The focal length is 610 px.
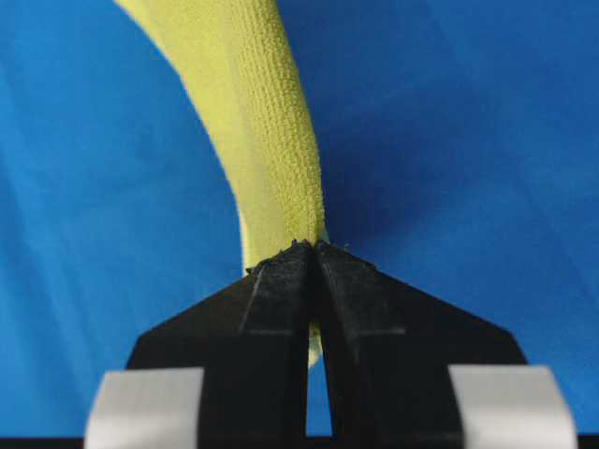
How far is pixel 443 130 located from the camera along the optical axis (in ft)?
1.117

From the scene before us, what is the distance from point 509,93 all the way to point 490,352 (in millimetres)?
292

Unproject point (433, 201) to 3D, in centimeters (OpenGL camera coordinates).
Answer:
(7.5, 1.7, -33.2)

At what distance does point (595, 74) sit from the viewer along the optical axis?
0.338 metres

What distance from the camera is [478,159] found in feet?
1.096

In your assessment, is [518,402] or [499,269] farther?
[499,269]

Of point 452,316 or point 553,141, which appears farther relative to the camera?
point 553,141

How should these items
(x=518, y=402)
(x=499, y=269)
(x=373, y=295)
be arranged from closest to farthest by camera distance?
1. (x=518, y=402)
2. (x=373, y=295)
3. (x=499, y=269)

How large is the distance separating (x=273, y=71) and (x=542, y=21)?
0.820 feet

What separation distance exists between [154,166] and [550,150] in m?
0.223

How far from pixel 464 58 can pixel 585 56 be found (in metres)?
0.066

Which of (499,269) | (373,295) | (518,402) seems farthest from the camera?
(499,269)

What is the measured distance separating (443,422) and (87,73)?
1.170ft

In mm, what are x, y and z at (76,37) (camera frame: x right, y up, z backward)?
(-139, 124, -384)

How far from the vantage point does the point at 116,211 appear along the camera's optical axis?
352mm

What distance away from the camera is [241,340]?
8.6 cm

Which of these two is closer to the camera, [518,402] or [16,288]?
[518,402]

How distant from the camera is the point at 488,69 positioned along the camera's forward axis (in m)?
0.346

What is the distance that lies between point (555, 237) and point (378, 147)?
0.106 metres

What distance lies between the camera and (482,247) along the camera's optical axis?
1.060 feet

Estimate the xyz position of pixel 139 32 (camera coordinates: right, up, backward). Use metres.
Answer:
(-0.097, 0.125, -0.378)

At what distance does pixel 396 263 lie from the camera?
326 mm

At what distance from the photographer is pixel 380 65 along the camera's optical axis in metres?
0.354
